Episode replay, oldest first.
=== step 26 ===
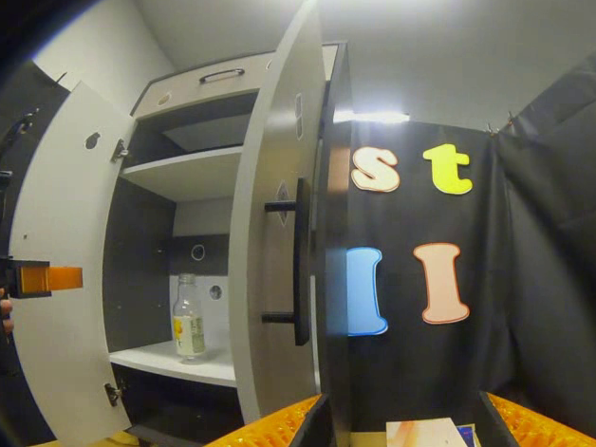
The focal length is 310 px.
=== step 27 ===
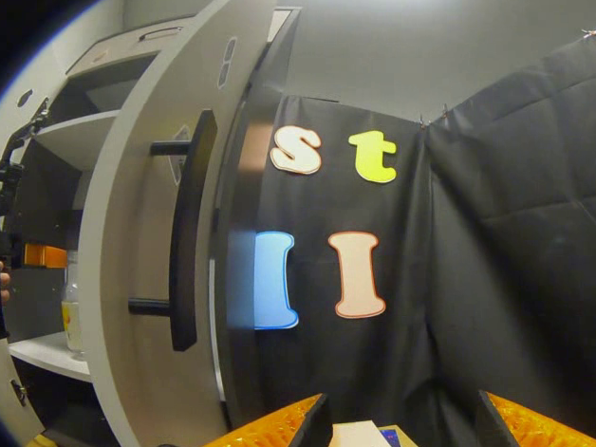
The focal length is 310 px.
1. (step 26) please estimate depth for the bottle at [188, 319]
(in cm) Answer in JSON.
{"estimate_cm": 59.2}
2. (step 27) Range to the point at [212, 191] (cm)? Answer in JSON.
{"estimate_cm": 37.7}
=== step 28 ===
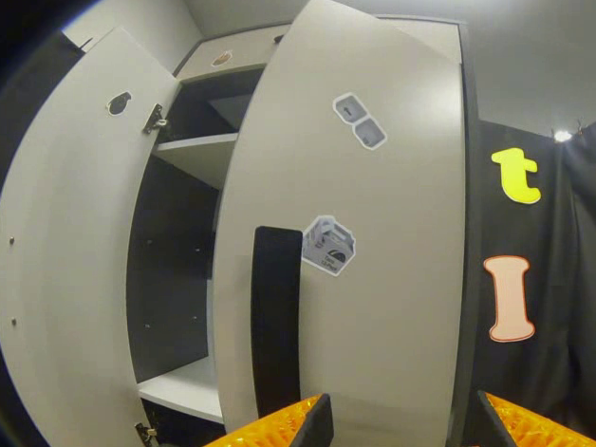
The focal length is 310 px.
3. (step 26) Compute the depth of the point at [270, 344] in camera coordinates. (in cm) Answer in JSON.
{"estimate_cm": 24.9}
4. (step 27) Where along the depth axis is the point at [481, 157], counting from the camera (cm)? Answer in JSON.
{"estimate_cm": 83.8}
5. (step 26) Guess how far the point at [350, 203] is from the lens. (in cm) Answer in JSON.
{"estimate_cm": 104.9}
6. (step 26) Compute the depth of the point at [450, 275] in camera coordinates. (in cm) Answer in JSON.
{"estimate_cm": 90.8}
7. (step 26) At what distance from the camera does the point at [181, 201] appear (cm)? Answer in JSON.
{"estimate_cm": 93.2}
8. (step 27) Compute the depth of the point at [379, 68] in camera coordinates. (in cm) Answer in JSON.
{"estimate_cm": 137.2}
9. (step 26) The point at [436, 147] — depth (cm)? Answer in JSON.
{"estimate_cm": 114.9}
